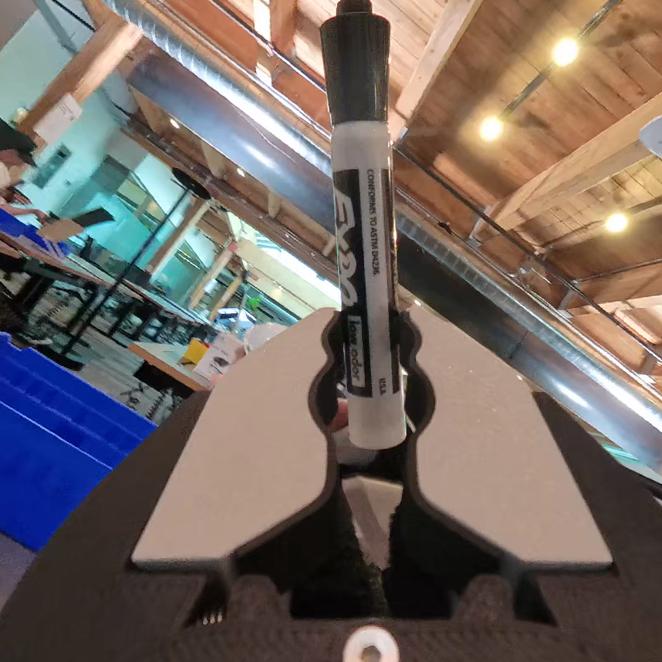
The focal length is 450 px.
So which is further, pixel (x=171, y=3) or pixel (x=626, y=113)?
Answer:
pixel (x=171, y=3)
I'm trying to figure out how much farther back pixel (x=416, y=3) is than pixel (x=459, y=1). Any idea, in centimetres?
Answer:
about 62 cm
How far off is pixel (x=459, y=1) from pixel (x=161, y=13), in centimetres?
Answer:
about 270 cm
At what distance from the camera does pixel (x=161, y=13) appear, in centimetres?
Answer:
about 395 cm
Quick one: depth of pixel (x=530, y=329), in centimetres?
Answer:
about 428 cm
